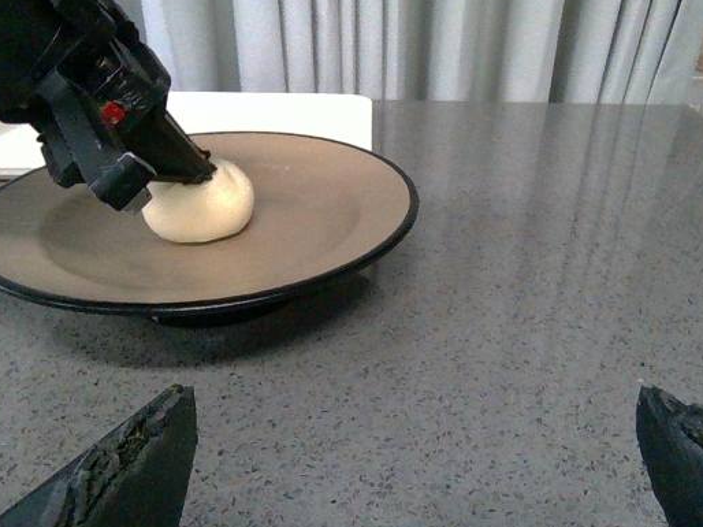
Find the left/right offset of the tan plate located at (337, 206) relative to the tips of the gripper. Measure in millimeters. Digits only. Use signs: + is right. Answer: -23
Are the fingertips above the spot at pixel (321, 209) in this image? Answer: no
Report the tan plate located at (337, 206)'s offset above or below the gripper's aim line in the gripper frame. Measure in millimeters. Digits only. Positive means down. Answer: 53
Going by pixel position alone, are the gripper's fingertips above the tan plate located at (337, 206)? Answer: no
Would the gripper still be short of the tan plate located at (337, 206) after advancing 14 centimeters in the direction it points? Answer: yes
